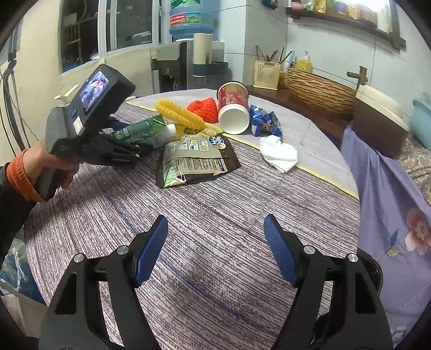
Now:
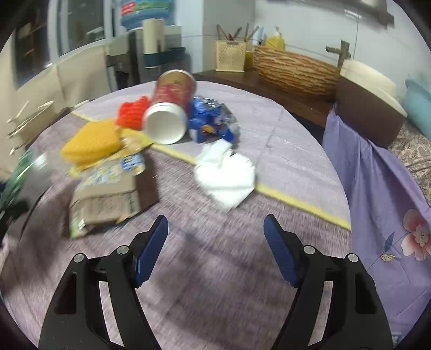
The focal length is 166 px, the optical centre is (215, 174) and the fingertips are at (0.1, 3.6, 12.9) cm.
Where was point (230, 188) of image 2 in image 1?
[284, 160]
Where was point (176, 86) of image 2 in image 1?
[239, 94]
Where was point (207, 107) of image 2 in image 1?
[261, 113]
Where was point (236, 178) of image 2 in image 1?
[287, 155]
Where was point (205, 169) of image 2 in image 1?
[267, 148]
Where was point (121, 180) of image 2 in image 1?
[211, 150]
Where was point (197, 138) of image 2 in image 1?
[255, 133]
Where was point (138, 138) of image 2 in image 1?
[212, 127]
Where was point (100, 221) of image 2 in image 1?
[198, 174]
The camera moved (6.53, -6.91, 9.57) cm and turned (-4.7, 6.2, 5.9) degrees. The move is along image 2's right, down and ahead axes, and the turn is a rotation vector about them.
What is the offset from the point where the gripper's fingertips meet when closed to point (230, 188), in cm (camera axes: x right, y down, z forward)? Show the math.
Same point in image 1: (284, 160)
Lens distortion: small
With the camera's turn undone = (284, 160) rotated by (4.7, -6.2, -5.9) degrees = (262, 141)
Parallax in y = 141 - 188 = -47 px
Pixels from centre = 141 - 174 = -33 px
Depth = (focal length × move down - pixels from centre × move ahead) / parallax = (166 × (-6.91) - (-33) × 9.57) / (-47) = (-1147.06 - (-315.81)) / (-47) = -831.25 / (-47) = 17.7 cm
Right of the camera = (x - centre x) × depth / focal length = (230 - 215) × 17.7 / 166 = 1.6 cm
Down from the camera = (y - centre y) × depth / focal length = (188 - 174) × 17.7 / 166 = 1.5 cm
Offset = (right, down, depth) - fingertips = (1.6, 1.5, 17.7) - (0.1, 3.6, 12.9) = (1.5, -2.1, 4.8) cm
Is that point where the fingertips would close? no
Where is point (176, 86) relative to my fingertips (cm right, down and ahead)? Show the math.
Same point in image 1: (239, 94)
Lens distortion: too large to triangulate
Depth ≈ 24.4 cm
Right of the camera ≈ -6.6 cm
Down from the camera ≈ -14.7 cm
Offset = (right, down, depth) - fingertips = (-6.6, -14.7, 24.4) - (0.1, 3.6, 12.9) = (-6.7, -18.3, 11.5) cm
Is that point where the fingertips would close? no
